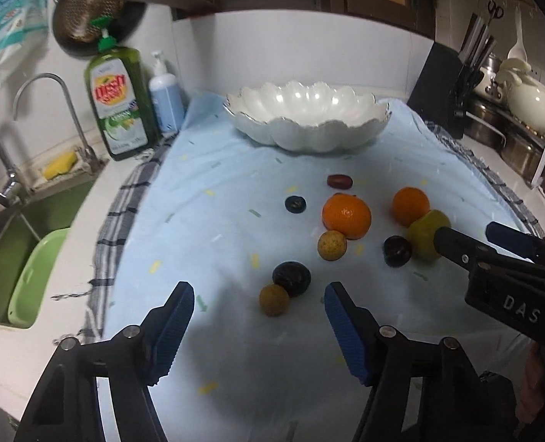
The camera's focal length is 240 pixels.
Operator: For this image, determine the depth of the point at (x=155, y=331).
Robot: Somewhere near 70 mm.
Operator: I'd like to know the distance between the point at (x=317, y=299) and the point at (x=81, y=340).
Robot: About 211 mm.
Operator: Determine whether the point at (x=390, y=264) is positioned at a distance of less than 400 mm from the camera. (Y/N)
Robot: Y
